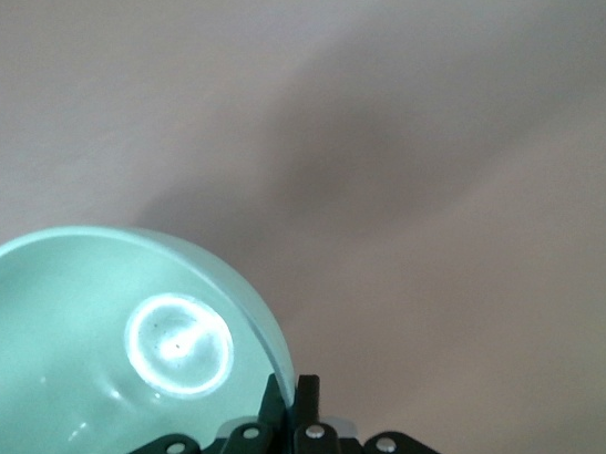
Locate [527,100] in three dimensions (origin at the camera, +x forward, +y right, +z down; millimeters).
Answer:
(280, 150, -85)

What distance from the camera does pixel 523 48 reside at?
26.7cm

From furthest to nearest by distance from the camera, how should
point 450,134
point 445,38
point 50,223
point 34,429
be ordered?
point 50,223
point 450,134
point 445,38
point 34,429

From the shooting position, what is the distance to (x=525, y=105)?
0.922 ft

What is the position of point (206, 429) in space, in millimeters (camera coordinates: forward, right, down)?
(196, -44, 93)

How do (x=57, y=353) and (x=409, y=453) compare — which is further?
(x=57, y=353)

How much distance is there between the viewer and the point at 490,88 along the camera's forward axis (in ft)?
0.912

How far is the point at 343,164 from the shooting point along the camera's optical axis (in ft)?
0.995

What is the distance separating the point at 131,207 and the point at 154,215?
1.7cm

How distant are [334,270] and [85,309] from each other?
19.3 centimetres

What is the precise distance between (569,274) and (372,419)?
0.721 ft

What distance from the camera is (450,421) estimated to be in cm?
39.8

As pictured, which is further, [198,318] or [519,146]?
[519,146]

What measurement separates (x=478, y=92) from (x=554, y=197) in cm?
10.0

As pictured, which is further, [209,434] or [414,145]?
[414,145]

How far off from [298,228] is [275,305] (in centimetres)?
7.1

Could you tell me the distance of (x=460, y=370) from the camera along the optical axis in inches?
14.74

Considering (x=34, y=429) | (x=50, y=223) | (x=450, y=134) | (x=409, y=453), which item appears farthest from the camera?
(x=50, y=223)

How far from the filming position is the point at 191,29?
0.891 ft

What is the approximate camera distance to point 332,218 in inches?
12.62

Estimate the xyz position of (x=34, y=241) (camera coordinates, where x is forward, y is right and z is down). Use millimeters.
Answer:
(149, -91, 5)

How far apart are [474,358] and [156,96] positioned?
33.0 centimetres

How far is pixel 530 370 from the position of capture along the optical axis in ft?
1.217
